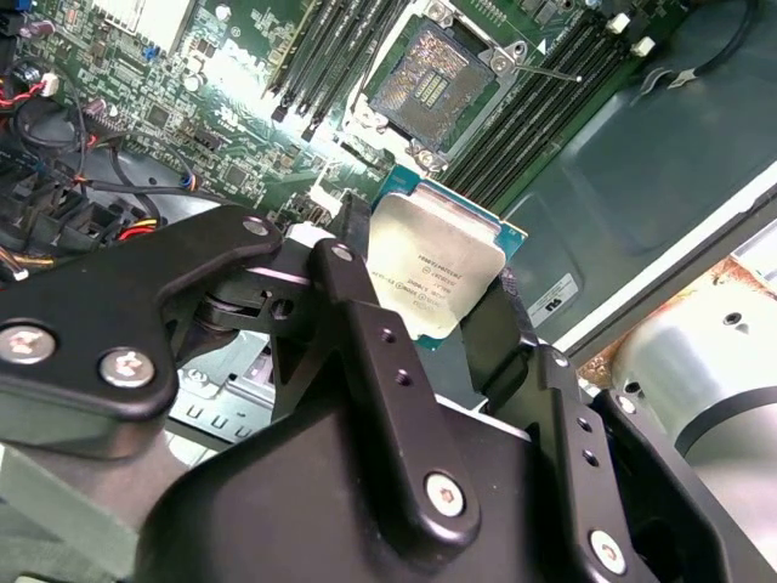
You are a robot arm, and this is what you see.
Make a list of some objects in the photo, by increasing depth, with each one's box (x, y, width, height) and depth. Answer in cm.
black cable: [693, 0, 67, 77], 21.9 cm
black RAM slot: [302, 0, 102, 141], 27.0 cm
black RAM slot: [456, 29, 146, 167], 27.3 cm
black RAM slot: [272, 0, 73, 121], 28.3 cm
metal CPU socket: [370, 22, 125, 129], 28.4 cm
black cable: [4, 57, 83, 118], 29.3 cm
black RAM slot: [483, 51, 143, 154], 29.3 cm
black RAM slot: [460, 35, 153, 162], 29.5 cm
green motherboard: [23, 0, 662, 225], 29.6 cm
black RAM slot: [446, 11, 153, 176], 30.5 cm
black cable: [109, 146, 52, 76], 31.8 cm
silver metal cylinder: [613, 288, 164, 282], 34.9 cm

